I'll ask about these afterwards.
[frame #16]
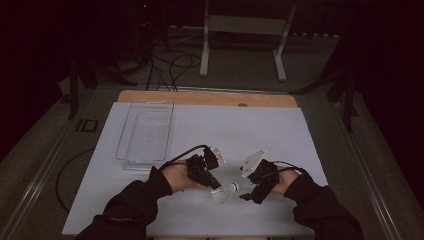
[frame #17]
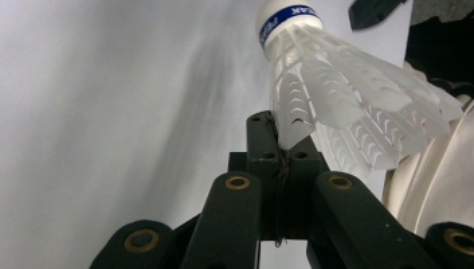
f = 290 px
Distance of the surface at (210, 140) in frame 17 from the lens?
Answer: About 17.6 centimetres
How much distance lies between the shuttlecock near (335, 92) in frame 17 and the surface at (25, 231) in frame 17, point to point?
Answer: About 16.0 centimetres
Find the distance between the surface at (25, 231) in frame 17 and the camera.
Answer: About 14.8 centimetres
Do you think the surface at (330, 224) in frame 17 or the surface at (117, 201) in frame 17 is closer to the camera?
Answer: The surface at (330, 224) in frame 17
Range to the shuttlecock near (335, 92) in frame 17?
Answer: About 8.2 centimetres
